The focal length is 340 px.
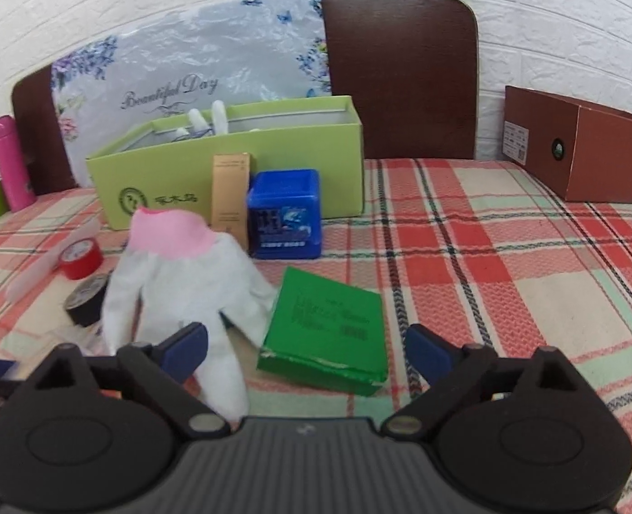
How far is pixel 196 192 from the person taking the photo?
0.301m

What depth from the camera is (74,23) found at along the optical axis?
0.368 metres

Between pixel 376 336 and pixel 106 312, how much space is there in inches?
6.36

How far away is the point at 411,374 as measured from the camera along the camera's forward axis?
6.63 inches

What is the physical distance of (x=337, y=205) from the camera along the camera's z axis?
0.306 meters

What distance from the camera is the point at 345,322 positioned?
0.572 feet

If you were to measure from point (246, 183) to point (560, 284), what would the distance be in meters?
0.262

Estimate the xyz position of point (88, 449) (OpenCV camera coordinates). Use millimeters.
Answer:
(-39, 34, 41)

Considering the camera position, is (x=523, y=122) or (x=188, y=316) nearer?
(x=188, y=316)

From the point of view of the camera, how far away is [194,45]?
0.386m

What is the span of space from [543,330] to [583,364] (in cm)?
3.9

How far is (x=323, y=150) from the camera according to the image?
0.897 feet

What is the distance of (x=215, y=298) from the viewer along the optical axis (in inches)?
7.49

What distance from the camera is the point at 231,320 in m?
0.186

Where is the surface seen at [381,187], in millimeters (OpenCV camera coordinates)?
(72, -76, 362)

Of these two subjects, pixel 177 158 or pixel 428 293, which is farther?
pixel 177 158

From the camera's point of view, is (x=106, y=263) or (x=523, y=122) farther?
(x=523, y=122)

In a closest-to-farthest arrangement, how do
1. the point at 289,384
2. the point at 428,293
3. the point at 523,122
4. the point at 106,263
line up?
the point at 289,384
the point at 428,293
the point at 106,263
the point at 523,122

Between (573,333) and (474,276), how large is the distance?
8.8 centimetres

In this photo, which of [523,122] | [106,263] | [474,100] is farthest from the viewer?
[474,100]

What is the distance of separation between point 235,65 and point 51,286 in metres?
0.363

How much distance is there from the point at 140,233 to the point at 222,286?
0.254 ft

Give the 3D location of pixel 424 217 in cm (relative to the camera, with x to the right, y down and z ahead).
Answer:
(10.3, -3.6, 30.6)
